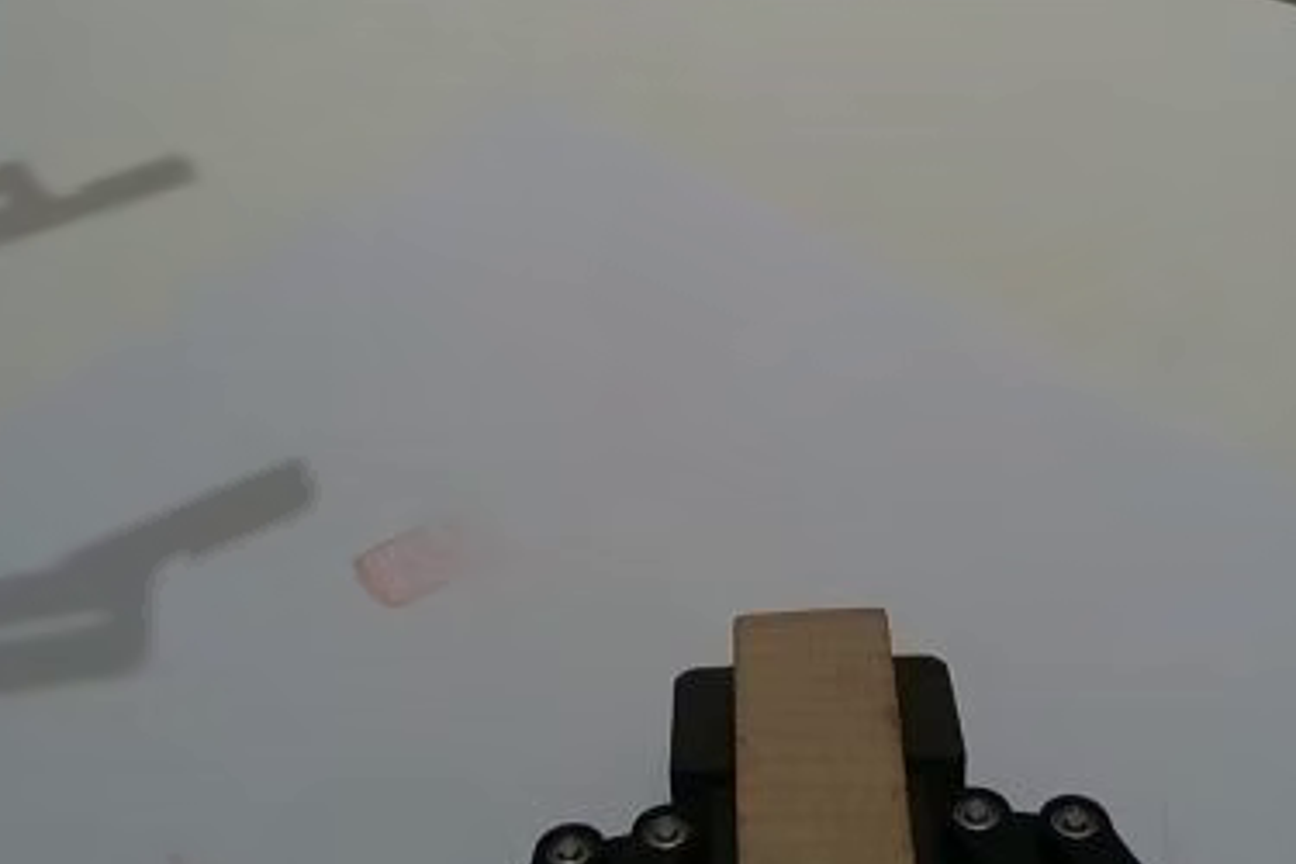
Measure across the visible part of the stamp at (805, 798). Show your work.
True size: about 1.9 cm
Edge pixels: (739, 802), (908, 794)
Size in pixels = sqrt((908 - 739)^2 + (802 - 794)^2) = 169 px
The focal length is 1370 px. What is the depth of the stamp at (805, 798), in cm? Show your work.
Distance = focal length * true size / size in pixels = 1370 * 1.9 / 169 = 15.4 cm
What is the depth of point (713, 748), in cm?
15.6
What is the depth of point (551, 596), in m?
0.198
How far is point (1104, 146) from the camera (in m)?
0.262
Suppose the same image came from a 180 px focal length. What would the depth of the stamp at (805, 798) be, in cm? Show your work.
Distance = focal length * true size / size in pixels = 180 * 1.9 / 169 = 2.0 cm
